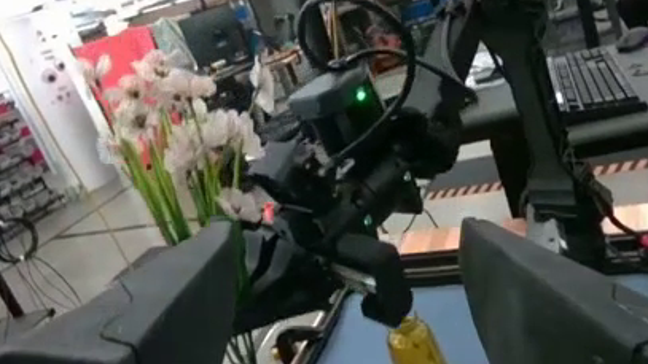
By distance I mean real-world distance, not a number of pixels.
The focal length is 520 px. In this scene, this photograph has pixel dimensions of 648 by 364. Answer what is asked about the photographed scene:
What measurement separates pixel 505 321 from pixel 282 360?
747 mm

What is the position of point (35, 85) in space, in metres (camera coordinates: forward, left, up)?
(4.896, 2.842, 0.955)

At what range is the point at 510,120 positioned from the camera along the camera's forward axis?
39.93 inches

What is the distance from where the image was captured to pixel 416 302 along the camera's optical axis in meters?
0.80

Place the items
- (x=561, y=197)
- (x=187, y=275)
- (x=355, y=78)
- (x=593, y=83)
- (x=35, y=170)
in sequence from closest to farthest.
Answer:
(x=187, y=275)
(x=355, y=78)
(x=561, y=197)
(x=593, y=83)
(x=35, y=170)

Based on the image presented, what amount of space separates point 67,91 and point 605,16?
15.735 ft

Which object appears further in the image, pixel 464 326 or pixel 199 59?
pixel 199 59

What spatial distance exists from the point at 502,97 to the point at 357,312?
0.56 m

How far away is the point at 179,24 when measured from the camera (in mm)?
3869

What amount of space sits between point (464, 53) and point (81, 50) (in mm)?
5129

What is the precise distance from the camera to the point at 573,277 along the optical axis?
79mm

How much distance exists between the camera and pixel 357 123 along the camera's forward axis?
0.41 metres

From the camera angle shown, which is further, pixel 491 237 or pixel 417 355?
pixel 417 355

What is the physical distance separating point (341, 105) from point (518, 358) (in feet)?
1.06

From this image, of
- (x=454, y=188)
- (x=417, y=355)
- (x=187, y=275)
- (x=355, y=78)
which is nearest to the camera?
(x=187, y=275)

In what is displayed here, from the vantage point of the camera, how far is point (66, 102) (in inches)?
200.52

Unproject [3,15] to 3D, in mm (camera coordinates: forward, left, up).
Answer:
(4599, 3006, 1566)

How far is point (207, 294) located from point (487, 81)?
121.9 centimetres

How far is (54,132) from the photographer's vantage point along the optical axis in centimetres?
509.9

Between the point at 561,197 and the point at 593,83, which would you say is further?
the point at 593,83

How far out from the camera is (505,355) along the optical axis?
9.0 centimetres

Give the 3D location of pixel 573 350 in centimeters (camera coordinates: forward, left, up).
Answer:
(7.1, -3.3, -2.2)

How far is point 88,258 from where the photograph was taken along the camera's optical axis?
13.105 ft
